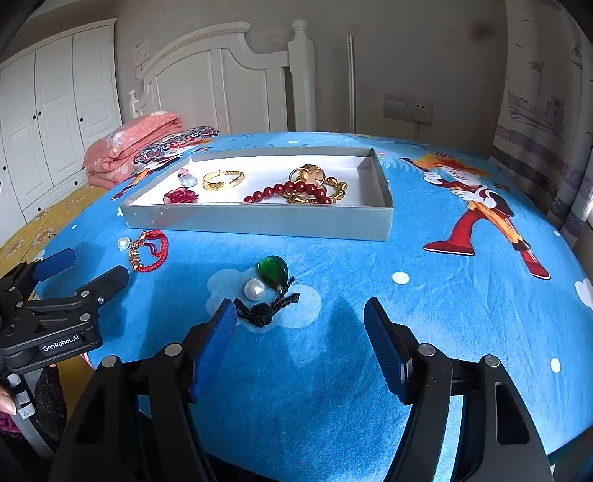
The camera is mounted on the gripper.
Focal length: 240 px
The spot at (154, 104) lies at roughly 1.18m from the camera.
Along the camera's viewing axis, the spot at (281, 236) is 0.20m out.
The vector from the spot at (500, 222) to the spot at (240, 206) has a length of 0.28m.
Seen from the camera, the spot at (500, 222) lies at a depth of 0.20m.
